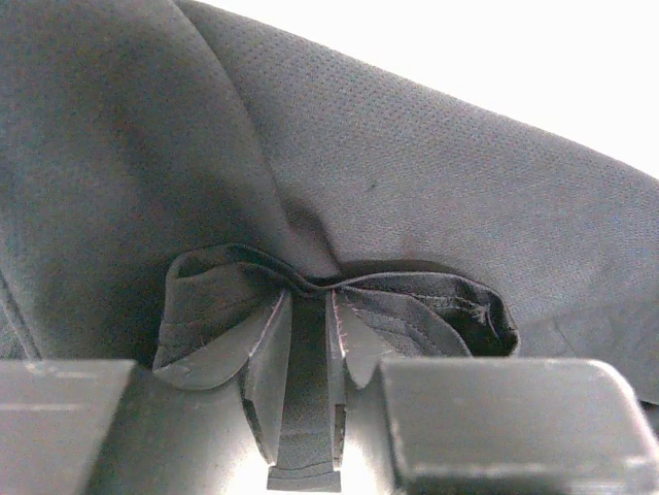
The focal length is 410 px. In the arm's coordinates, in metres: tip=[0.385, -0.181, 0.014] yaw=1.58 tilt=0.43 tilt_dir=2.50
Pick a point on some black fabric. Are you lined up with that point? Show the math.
Black fabric: at (412, 154)
Going straight down, the gripper lands at: (307, 296)
Error right in the picture ≈ 0.031 m
Error up in the picture ≈ 0.053 m
Picture right, in the arm's axes = (cos(yaw), sin(yaw)) = (cos(1.58), sin(1.58)) = (-0.009, 1.000)
Picture up, in the arm's axes = (-sin(yaw), cos(yaw)) = (-1.000, -0.009)
Move = error right · picture right + error up · picture up = 0.031 · (-0.009, 1.000) + 0.053 · (-1.000, -0.009) = (-0.053, 0.031) m
Goal = tip + move = (0.385, -0.181) + (-0.053, 0.031) = (0.332, -0.150) m
Distance to move = √((-0.053)² + 0.031²) = 0.061 m
Lined up (within 0.02 m)? 0.061 ≥ 0.02, so no
